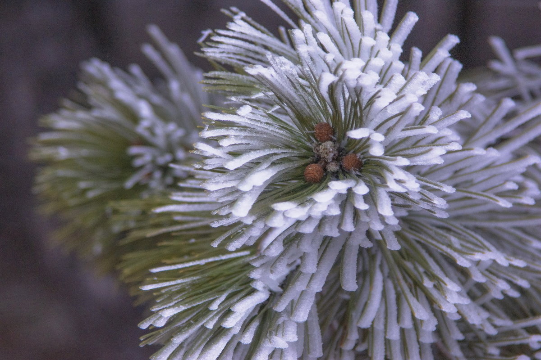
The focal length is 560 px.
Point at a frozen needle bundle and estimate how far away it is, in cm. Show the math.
Pixel: (117, 145)
Endpoints: (57, 238), (178, 48)
Size in pixels = sqrt((178 - 57)^2 + (238 - 48)^2) = 225 px
Real size ≈ 9.0 cm
Distance from the camera = focal length * real size / size in pixels = 560 * 9.0 / 225 = 22.4 cm
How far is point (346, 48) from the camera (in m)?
0.15
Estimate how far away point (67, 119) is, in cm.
22.0
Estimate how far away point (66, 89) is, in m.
0.29
